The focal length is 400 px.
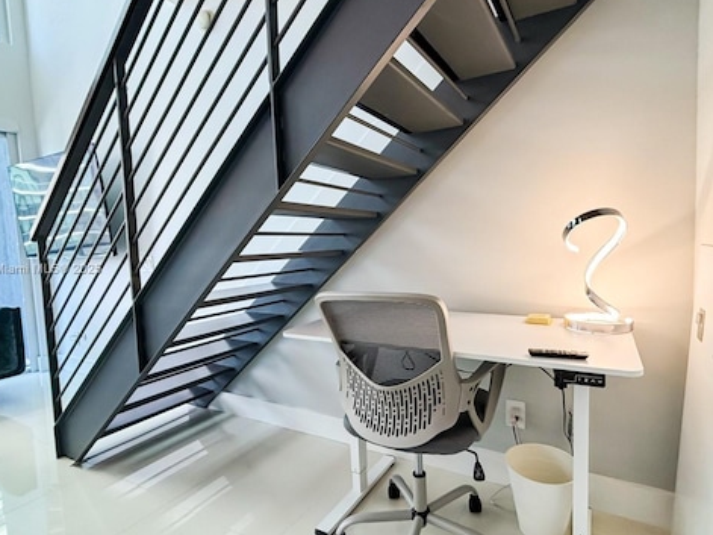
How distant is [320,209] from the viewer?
1580 mm

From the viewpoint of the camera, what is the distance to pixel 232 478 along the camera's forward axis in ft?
6.77

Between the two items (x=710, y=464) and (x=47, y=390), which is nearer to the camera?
(x=710, y=464)

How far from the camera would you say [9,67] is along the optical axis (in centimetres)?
417

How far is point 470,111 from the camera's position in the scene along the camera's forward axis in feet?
5.54

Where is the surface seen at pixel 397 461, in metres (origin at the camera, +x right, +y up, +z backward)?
(0.23, -1.02, -2.07)

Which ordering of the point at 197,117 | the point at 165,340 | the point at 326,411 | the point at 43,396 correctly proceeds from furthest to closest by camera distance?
the point at 43,396 > the point at 197,117 > the point at 326,411 > the point at 165,340

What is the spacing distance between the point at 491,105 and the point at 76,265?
3743 millimetres

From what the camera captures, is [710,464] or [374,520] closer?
[710,464]

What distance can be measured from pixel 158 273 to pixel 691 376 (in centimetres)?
211

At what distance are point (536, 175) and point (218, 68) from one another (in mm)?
2075

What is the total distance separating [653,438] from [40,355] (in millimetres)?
4976

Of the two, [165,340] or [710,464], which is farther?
[165,340]

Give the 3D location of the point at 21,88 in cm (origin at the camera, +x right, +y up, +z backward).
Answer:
(-324, 175, -422)

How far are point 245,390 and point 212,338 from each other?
2.01 feet

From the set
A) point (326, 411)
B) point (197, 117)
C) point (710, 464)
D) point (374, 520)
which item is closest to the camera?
point (710, 464)

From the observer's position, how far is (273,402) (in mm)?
2628

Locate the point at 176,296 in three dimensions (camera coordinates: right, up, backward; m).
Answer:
(-0.74, -0.12, -1.72)

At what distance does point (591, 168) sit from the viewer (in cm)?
153

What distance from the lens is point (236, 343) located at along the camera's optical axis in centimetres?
249

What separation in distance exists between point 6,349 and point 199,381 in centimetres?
182

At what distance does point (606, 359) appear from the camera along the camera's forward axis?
3.68ft

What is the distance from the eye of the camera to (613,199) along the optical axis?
4.90ft
